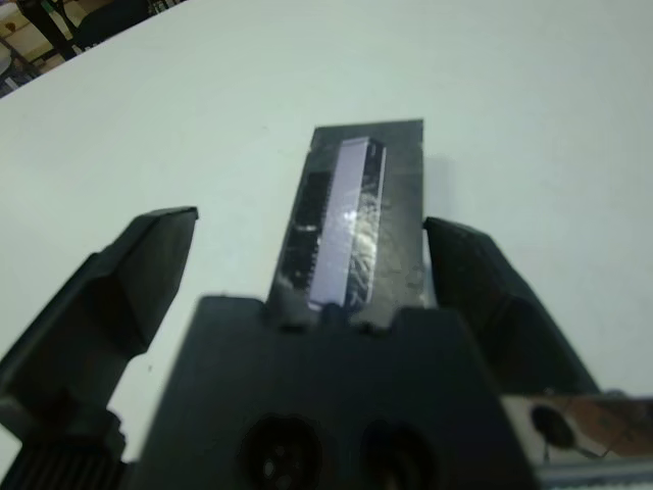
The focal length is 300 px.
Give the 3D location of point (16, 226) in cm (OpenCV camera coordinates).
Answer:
(-23.5, -1.7, 23.5)

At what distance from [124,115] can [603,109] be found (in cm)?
36.6

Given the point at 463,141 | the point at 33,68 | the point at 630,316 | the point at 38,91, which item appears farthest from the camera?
the point at 33,68

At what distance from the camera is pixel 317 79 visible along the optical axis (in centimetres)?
24.0

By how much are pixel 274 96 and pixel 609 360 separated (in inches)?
9.92

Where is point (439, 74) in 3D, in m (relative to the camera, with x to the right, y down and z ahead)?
(0.088, -0.119, 0.207)

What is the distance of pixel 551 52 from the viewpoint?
0.628ft

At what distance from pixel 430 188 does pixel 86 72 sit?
461 millimetres

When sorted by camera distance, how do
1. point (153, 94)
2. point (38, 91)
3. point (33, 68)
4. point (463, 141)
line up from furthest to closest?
point (33, 68) > point (38, 91) > point (153, 94) > point (463, 141)

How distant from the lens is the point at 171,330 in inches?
5.92

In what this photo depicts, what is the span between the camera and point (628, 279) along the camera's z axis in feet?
0.37

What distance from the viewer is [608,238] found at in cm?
12.2

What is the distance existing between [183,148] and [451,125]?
0.19 metres

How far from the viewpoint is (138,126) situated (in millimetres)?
272

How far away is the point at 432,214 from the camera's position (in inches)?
5.88

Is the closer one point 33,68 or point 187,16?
point 187,16

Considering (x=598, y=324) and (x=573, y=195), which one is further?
(x=573, y=195)

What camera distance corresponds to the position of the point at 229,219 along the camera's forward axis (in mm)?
182

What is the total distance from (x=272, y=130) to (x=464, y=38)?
15.9cm

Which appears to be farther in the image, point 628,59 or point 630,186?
point 628,59

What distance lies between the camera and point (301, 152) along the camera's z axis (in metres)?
0.20

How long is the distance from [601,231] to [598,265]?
0.058ft

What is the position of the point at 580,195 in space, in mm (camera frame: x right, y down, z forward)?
(123, -24, 135)
